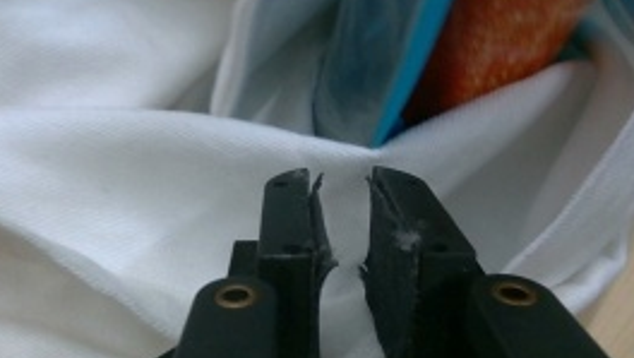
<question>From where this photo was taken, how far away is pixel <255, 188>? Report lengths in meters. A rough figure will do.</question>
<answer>0.12 m</answer>
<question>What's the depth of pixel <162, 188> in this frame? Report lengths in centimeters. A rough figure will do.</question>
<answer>12 cm</answer>
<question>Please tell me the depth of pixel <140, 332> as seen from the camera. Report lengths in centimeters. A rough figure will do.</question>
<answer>10 cm</answer>
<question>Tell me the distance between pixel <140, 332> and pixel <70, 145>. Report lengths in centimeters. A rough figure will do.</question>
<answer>4 cm</answer>
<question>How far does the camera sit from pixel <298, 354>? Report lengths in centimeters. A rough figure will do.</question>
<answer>8 cm</answer>
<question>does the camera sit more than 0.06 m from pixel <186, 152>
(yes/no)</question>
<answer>Yes</answer>
